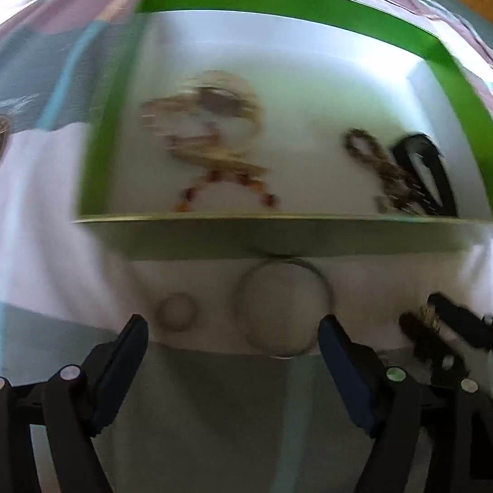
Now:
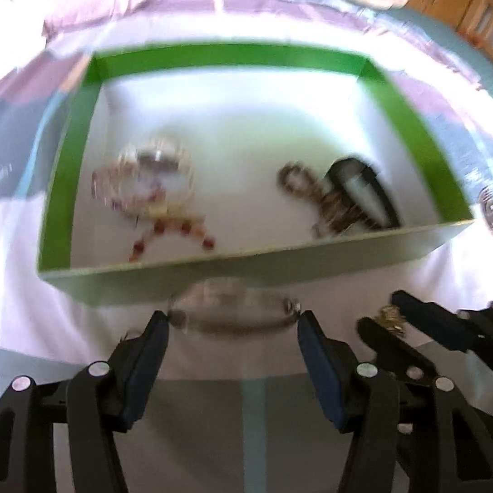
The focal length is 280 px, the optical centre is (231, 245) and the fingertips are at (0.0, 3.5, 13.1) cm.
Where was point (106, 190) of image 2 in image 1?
[157, 125]
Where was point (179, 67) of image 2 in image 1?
[239, 9]
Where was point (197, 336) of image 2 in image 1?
[245, 304]
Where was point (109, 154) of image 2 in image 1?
[156, 89]
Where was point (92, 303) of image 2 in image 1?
[128, 255]
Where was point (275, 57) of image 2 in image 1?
[341, 20]
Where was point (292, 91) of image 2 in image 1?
[357, 57]
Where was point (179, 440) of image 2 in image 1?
[216, 423]
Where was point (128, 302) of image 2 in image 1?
[170, 257]
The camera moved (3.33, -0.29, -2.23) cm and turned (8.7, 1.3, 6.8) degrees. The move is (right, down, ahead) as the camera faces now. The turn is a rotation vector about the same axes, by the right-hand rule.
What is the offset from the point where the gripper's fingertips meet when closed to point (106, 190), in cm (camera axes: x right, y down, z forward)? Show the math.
In image 1: (157, 125)
Lens distortion: too large to triangulate
Depth ~ 16.8 cm
Right of the camera ~ -8.2 cm
Down from the camera ~ -3.6 cm
From the fingertips = (right, down, depth) - fingertips = (-8.2, -3.6, 16.8) - (0.0, 3.5, 13.1) = (-8.2, -7.1, 3.7) cm
Between the fingers? no
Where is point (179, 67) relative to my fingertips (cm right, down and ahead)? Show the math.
In image 1: (239, 9)
Lens distortion: too large to triangulate
Depth ~ 21.7 cm
Right of the camera ~ -4.8 cm
Down from the camera ~ -16.4 cm
From the fingertips = (right, down, depth) - fingertips = (-4.8, -16.4, 21.7) - (0.0, 3.5, 13.1) = (-4.8, -19.9, 8.6) cm
Between the fingers? no
